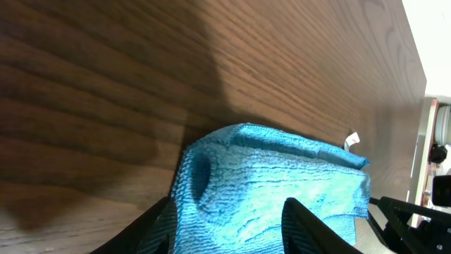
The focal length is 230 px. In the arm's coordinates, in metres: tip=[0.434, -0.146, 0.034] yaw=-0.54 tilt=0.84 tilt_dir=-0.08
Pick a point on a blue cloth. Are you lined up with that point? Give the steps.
Blue cloth: pixel (252, 165)
Where the gripper would land, going straight down: (171, 182)
Offset right in the image ≈ 0.039 m
Offset up in the image ≈ 0.007 m
Image right, in the arm's axes = (cos(yaw), sin(yaw)) = (cos(-0.54), sin(-0.54)) = (0.858, -0.514)
Image up, in the arm's axes = (-sin(yaw), cos(yaw)) = (0.514, 0.858)
Move = offset right * image right + offset up * image up = 0.039 * (0.858, -0.514) + 0.007 * (0.514, 0.858) = (0.037, -0.014) m
Target = tip + move = (0.434, -0.146) + (0.037, -0.014) = (0.471, -0.160) m
Length of the move = sqrt(0.037^2 + (-0.014)^2) = 0.040 m
Lined up (within 0.02 m)? 0.040 >= 0.02, so no
